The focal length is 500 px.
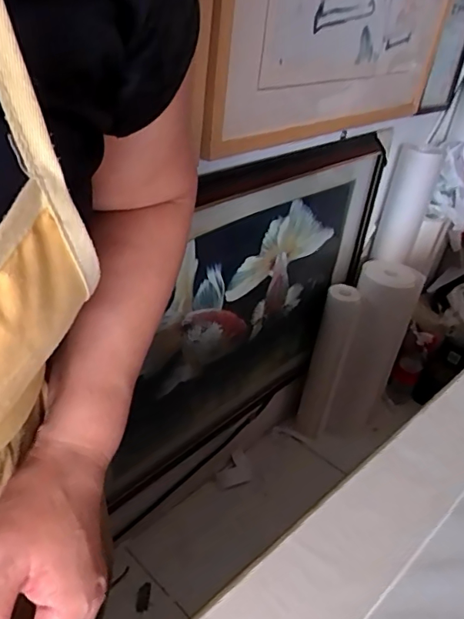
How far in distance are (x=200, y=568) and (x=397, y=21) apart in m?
1.290

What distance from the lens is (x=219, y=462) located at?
141.0 cm

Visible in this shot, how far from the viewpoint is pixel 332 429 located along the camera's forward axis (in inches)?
60.09

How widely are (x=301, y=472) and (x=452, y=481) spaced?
1.227m

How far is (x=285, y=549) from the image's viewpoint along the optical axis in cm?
32.7

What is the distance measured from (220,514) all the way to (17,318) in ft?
4.235

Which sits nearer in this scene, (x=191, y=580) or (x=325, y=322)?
(x=191, y=580)

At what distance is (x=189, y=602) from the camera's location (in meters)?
1.098

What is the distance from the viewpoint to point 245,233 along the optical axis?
105.5 centimetres

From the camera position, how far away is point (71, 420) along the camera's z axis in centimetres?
28.6

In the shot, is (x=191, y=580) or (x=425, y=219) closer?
(x=191, y=580)

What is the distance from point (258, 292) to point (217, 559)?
65.8 centimetres

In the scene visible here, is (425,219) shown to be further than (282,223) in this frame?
Yes

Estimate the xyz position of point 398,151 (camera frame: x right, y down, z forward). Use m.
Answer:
(0.473, -0.448, 1.446)

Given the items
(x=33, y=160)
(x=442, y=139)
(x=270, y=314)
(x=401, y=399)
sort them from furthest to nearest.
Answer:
(x=401, y=399)
(x=442, y=139)
(x=270, y=314)
(x=33, y=160)

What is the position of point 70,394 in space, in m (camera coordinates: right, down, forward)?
(-0.096, 0.051, 0.293)

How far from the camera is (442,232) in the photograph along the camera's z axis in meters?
1.578

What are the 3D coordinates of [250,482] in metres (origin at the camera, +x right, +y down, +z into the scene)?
(0.054, 0.513, 1.460)

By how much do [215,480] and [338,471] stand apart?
39.2 centimetres

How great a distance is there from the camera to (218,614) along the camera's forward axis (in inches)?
11.33

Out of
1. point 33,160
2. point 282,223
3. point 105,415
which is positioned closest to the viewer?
point 33,160

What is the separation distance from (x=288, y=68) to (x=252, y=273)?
413 millimetres

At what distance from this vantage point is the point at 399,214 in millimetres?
1481
